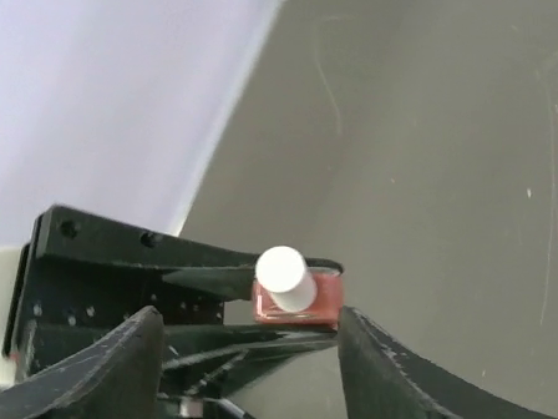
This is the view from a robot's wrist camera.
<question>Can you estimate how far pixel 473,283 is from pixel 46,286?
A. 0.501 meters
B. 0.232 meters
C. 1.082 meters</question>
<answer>A. 0.501 meters</answer>
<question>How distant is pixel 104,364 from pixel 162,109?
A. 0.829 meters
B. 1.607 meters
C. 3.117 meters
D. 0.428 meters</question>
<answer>A. 0.829 meters</answer>
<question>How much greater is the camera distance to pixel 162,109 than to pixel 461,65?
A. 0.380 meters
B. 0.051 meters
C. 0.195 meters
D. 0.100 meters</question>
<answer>C. 0.195 meters</answer>
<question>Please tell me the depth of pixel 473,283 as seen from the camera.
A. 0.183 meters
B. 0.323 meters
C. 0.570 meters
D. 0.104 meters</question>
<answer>C. 0.570 meters</answer>
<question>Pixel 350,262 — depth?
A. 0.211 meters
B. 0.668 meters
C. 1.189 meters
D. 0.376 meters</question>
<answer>B. 0.668 meters</answer>
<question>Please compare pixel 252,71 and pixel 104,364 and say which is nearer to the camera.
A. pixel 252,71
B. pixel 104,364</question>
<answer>B. pixel 104,364</answer>
